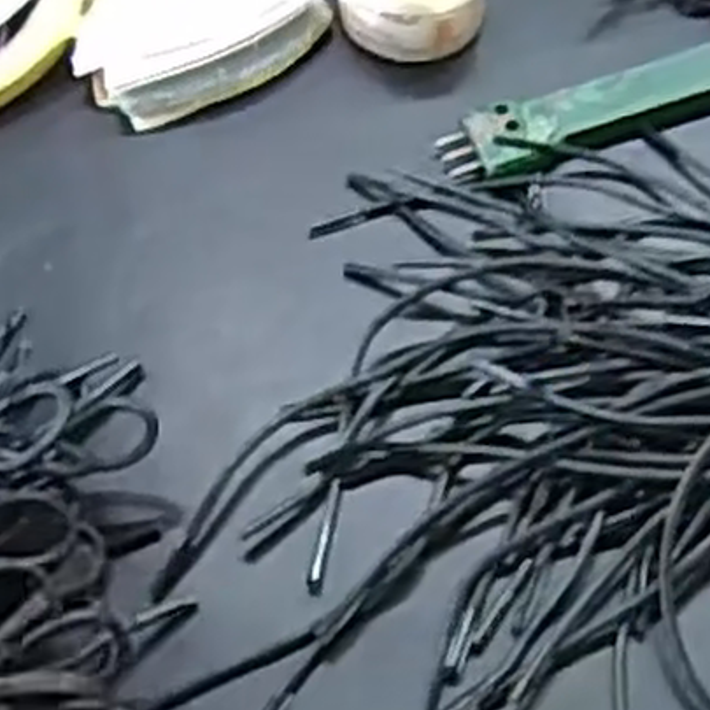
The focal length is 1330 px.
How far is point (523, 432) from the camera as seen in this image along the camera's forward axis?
1.087ft

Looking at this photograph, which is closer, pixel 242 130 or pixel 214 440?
pixel 214 440

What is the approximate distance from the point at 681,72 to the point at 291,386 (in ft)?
0.467

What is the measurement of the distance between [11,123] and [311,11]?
0.305 feet

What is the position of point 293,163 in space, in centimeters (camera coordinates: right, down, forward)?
(-1.8, -5.5, 38.2)

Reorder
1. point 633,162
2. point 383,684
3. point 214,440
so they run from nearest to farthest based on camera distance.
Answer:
point 383,684 < point 214,440 < point 633,162

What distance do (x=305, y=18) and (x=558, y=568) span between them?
0.182 metres

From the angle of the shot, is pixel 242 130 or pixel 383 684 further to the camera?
pixel 242 130

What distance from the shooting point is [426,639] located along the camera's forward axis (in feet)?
1.010

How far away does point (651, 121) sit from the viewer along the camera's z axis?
0.370 meters

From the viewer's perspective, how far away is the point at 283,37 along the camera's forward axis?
393mm

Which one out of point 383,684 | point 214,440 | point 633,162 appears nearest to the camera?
point 383,684

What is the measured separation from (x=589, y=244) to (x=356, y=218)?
0.213 ft

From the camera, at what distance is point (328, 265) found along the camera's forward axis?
363mm

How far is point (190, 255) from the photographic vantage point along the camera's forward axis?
1.204 feet

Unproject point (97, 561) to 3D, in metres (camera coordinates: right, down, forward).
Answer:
(-0.059, 0.047, 0.319)

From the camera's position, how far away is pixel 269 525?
32.2 centimetres

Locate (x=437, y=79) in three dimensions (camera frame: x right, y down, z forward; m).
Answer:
(0.025, -0.084, 0.399)

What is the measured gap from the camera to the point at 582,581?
30.9 centimetres

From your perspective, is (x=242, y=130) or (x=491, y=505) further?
(x=242, y=130)

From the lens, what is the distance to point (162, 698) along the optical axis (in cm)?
30.4

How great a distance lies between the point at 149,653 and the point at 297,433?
0.061 meters

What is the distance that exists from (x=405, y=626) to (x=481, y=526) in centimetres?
2.9
